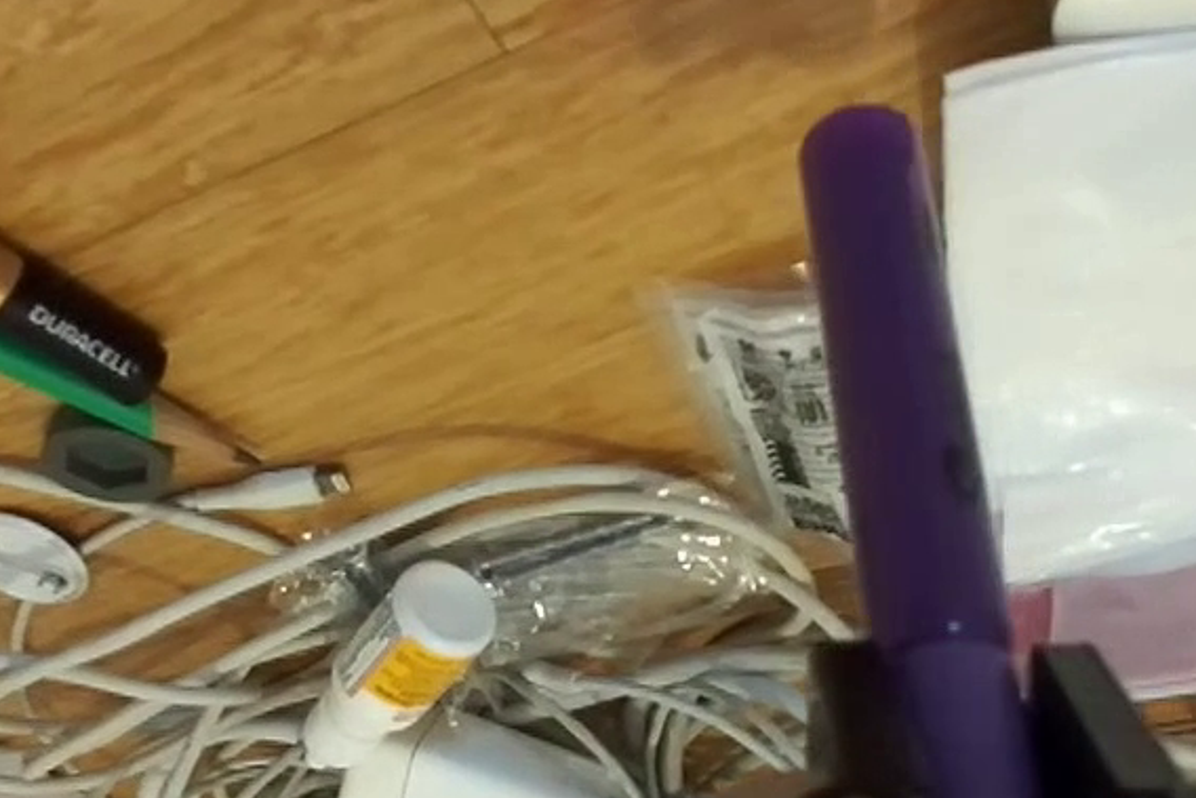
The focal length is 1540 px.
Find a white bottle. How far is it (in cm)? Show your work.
Location: (422, 639)
Endpoints: (352, 637), (433, 704)
Size in the image = sqrt((433 - 352)**2 + (704 - 637)**2) = 105 px
Physical size ~ 2.4 cm
Distance from the camera = focal length * physical size / size in the image = 1540 * 2.4 / 105 = 35.2 cm
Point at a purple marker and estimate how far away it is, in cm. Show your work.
Location: (908, 445)
Endpoints: (853, 527), (985, 502)
Size in the image = sqrt((985 - 853)**2 + (527 - 502)**2) = 134 px
Physical size ~ 1.5 cm
Distance from the camera = focal length * physical size / size in the image = 1540 * 1.5 / 134 = 17.2 cm
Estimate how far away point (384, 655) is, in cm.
34.8
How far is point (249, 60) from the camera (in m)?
0.25
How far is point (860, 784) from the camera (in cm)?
13.1
